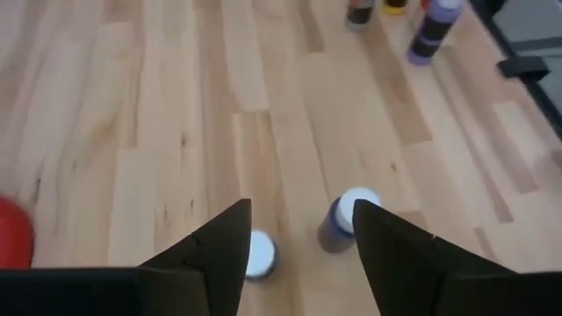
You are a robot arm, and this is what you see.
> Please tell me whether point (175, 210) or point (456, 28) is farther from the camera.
point (456, 28)
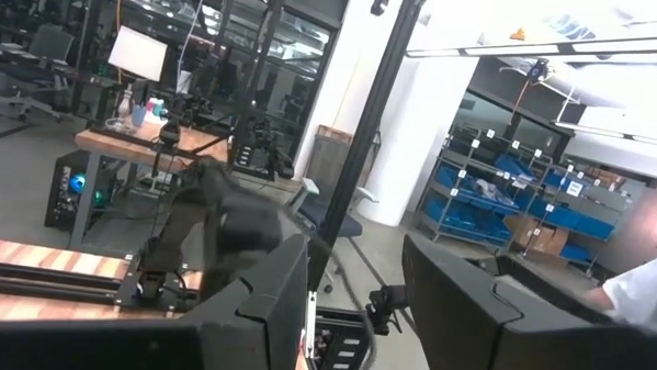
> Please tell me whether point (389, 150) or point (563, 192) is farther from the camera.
point (563, 192)
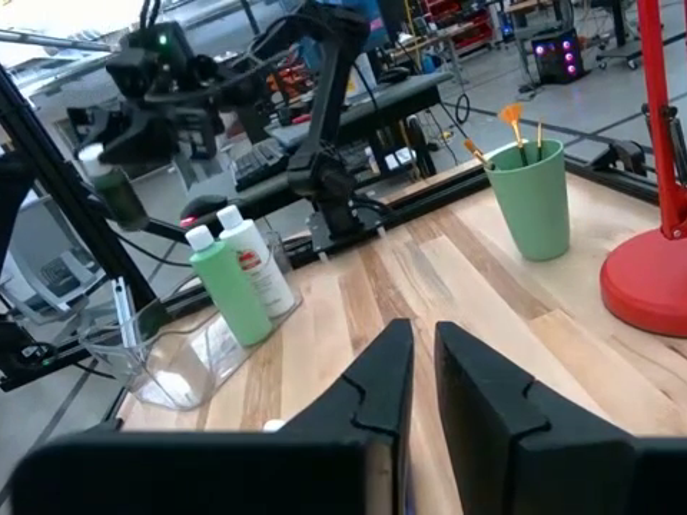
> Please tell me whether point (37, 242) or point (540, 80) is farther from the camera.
point (540, 80)
